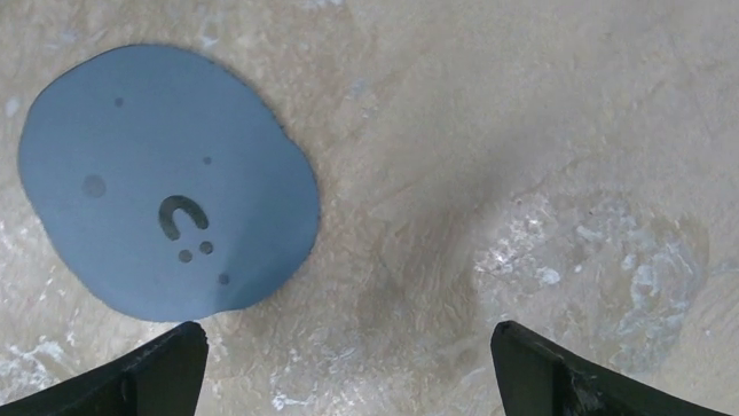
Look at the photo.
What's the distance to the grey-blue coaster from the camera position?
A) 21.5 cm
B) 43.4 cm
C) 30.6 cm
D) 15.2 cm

D

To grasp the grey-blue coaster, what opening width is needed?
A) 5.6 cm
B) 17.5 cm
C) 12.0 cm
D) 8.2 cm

D

